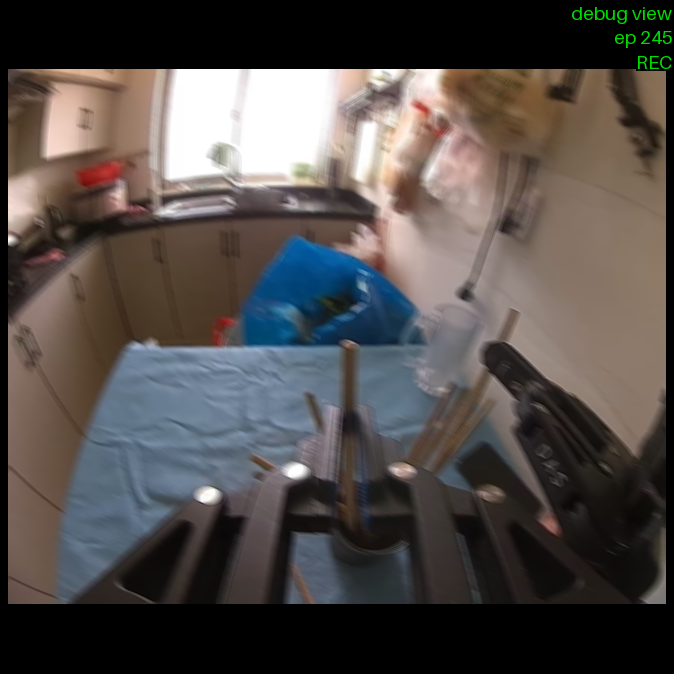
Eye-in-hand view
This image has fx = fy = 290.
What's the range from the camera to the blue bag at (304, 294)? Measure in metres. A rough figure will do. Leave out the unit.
0.78
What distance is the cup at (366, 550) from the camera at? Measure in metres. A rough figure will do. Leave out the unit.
0.20
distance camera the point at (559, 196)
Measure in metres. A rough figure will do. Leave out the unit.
0.36
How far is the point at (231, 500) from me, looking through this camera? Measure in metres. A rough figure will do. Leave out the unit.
0.07
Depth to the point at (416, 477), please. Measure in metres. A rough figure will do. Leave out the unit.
0.07
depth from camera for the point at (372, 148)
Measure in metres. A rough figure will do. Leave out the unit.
1.21
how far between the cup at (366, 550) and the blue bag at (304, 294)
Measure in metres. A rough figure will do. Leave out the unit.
0.67
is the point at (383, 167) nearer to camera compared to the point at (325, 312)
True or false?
false
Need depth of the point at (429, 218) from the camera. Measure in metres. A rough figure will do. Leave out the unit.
0.83
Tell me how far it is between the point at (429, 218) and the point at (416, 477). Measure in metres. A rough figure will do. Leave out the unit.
0.91
